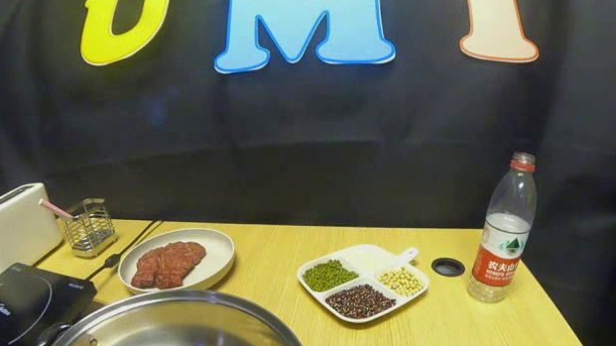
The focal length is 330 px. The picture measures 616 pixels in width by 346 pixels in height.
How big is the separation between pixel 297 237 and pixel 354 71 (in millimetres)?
392

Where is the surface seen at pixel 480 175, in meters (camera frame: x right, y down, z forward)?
(0.361, -0.005, 0.603)

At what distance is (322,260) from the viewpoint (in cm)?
49.7

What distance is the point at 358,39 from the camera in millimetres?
583

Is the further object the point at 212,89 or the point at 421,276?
the point at 212,89

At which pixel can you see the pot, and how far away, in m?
[154, 339], 0.293 m

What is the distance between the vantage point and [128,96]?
683 millimetres

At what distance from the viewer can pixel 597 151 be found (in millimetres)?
496

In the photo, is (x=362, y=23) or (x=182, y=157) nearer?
(x=362, y=23)

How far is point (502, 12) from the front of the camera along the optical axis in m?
0.507

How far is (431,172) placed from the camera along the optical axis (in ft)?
2.041

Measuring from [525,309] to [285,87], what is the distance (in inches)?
24.35

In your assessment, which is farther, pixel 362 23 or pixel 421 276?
pixel 362 23

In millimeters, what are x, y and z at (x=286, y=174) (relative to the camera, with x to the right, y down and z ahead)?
(-47, 4, 679)

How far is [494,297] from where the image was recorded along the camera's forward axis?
14.10 inches

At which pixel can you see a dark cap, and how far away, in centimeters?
(447, 266), 47.5 centimeters

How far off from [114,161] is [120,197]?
4.46 inches

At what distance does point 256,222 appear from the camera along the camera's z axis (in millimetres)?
721

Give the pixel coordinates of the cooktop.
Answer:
(5,323)

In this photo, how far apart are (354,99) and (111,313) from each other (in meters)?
0.573
